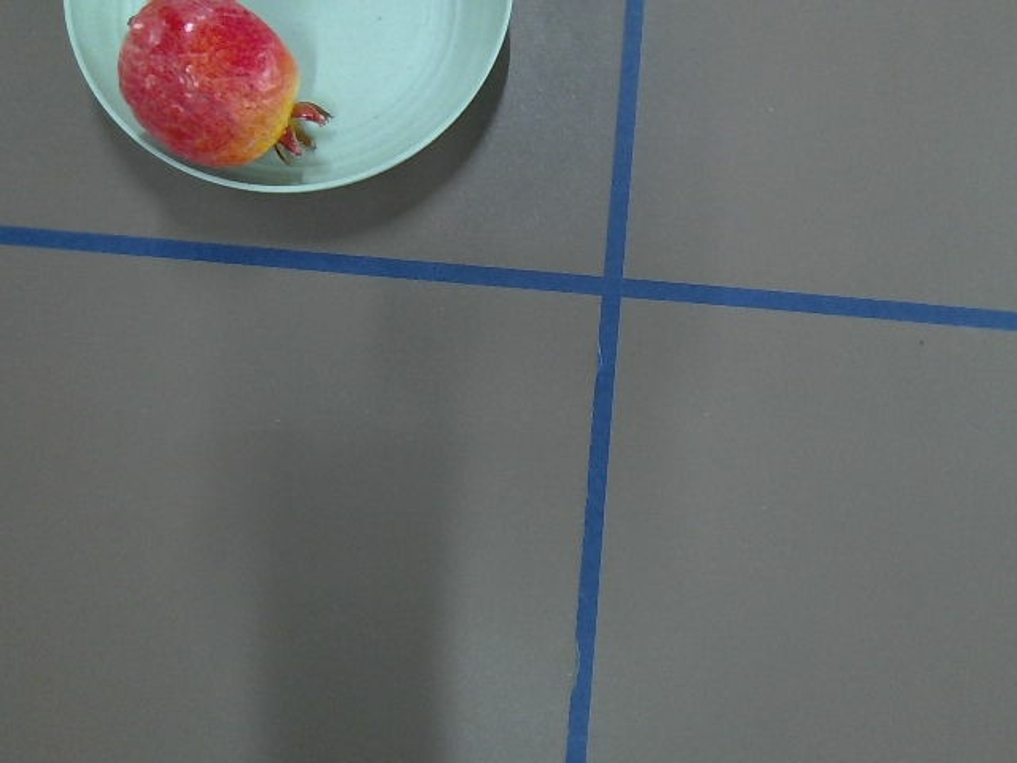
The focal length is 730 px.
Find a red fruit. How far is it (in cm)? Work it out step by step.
Pixel: (210, 80)
Endpoints: (145, 128), (282, 42)
Apparent size = √((282 - 145)² + (128 - 42)²) = 162 px
Real size ≈ 7.3 cm
Depth = focal length · real size / apparent size = 730 · 7.3 / 162 = 32.9 cm
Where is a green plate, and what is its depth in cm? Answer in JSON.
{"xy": [398, 67], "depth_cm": 38.8}
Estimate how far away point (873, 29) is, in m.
0.400
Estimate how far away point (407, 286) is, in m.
0.389
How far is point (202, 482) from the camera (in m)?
0.382
